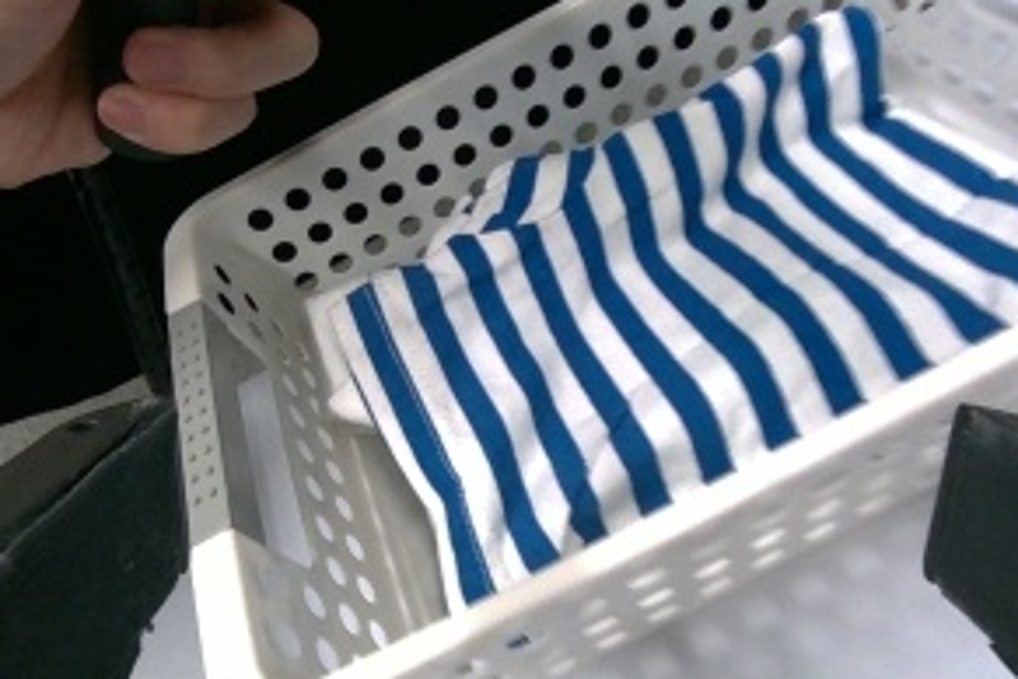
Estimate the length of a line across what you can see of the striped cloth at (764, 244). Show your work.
Real span ≈ 20.2 cm
Edge pixels: (386, 438), (968, 140)
Span in pixels = √((968 − 386)² + (438 − 140)²) = 654 px
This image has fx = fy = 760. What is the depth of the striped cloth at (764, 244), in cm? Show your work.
Distance from the camera = focal length × real span / span in pixels = 760 × 20.2 / 654 = 23.5 cm
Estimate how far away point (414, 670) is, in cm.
13.6
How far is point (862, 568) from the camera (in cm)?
18.8
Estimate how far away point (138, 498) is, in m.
0.079
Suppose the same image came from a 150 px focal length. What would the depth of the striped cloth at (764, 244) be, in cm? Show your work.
Distance from the camera = focal length × real span / span in pixels = 150 × 20.2 / 654 = 4.6 cm
